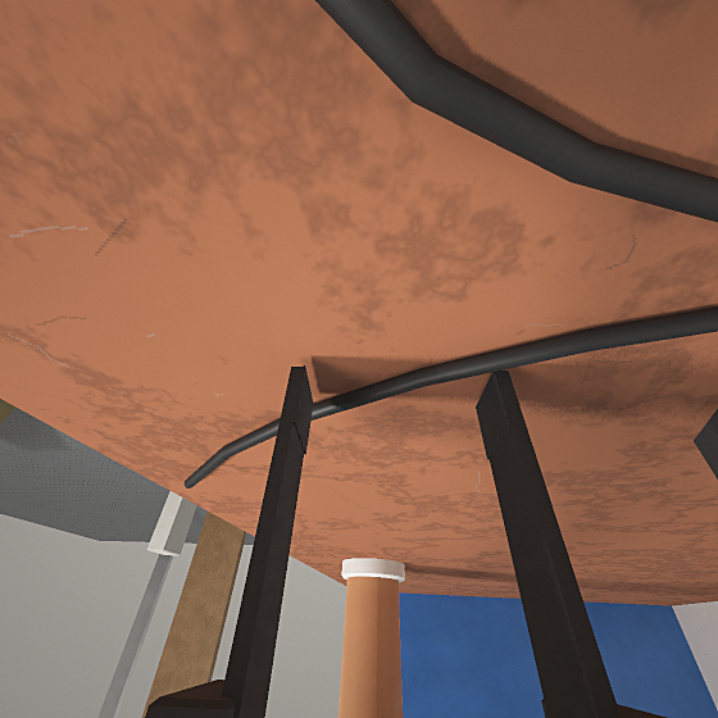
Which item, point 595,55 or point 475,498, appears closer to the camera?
point 595,55

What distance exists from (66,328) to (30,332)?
1.5 cm

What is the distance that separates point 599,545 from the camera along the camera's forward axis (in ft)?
1.045

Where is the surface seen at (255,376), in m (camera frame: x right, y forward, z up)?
(-0.040, 0.126, -0.007)

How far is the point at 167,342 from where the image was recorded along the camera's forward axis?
114 millimetres

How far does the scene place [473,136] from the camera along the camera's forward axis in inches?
2.44

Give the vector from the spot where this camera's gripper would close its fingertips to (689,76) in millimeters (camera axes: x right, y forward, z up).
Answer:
(40, -66, 57)

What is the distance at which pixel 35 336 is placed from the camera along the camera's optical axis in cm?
11.5

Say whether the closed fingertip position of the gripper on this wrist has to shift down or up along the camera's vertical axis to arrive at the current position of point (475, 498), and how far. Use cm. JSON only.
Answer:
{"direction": "down", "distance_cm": 8.5}

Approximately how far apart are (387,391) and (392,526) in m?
0.231

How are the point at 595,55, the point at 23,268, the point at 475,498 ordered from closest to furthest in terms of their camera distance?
the point at 595,55, the point at 23,268, the point at 475,498

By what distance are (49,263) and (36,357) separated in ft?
0.185

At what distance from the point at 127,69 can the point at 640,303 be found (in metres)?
0.126

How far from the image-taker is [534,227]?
75mm

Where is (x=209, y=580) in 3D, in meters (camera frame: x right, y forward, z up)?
(-0.890, 1.966, -1.318)

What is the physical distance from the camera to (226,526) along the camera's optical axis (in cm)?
214.8

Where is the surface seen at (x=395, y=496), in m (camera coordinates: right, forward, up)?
(0.026, 0.233, -0.097)

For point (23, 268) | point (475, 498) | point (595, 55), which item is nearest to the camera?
point (595, 55)

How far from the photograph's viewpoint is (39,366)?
12.9 cm

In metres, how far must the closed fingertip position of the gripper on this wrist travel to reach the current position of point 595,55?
0.093

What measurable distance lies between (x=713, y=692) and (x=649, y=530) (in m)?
0.802

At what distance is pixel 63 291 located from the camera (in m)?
0.098

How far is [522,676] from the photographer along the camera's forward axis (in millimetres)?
720

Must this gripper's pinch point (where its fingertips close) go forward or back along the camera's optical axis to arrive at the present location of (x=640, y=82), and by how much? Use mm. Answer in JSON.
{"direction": "back", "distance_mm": 66}

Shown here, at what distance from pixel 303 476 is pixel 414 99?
200 mm

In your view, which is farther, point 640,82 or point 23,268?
point 23,268
